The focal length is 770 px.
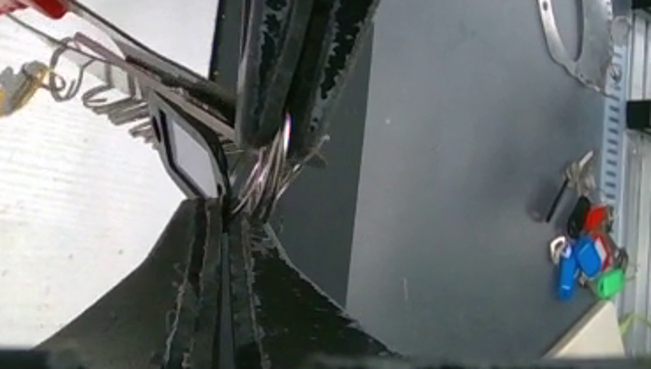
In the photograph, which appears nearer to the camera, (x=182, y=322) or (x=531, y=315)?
(x=182, y=322)

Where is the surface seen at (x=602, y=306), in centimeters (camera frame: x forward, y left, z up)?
(75.6, -25.4, -11.1)

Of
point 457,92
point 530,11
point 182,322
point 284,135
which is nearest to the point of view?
point 182,322

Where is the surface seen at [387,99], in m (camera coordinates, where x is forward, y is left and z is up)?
(0.556, -0.043, 0.061)

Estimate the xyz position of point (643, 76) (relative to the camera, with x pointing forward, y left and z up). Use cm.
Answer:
(82.4, -32.4, 11.3)

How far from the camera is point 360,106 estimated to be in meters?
0.54

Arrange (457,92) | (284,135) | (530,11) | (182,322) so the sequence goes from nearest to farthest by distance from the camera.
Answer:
1. (182,322)
2. (284,135)
3. (457,92)
4. (530,11)

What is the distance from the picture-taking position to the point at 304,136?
0.385 ft

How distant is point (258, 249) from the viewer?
115mm

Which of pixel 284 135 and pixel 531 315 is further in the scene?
pixel 531 315

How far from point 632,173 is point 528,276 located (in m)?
0.20

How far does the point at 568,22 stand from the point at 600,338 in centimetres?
29.3

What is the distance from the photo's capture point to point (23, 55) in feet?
1.21

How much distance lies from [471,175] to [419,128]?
73 millimetres

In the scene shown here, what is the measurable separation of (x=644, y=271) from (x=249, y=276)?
2.615ft

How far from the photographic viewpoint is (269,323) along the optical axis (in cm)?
8.7

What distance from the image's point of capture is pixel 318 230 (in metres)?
0.51

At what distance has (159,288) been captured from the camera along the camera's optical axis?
0.10 m

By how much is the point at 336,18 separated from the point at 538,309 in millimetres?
627

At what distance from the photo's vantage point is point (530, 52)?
0.68 metres

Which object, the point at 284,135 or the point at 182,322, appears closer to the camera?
the point at 182,322

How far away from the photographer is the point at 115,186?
407mm
